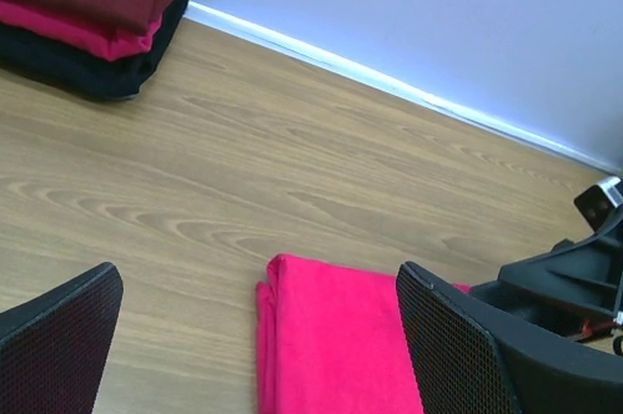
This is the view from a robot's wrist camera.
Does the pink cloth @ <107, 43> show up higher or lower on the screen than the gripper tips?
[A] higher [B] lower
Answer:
[A] higher
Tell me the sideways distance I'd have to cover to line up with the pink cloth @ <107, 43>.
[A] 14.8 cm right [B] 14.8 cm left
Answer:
[B] 14.8 cm left
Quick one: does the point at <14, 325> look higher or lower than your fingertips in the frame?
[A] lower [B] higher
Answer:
[A] lower
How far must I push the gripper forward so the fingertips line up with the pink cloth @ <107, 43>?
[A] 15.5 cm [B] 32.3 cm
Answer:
[B] 32.3 cm
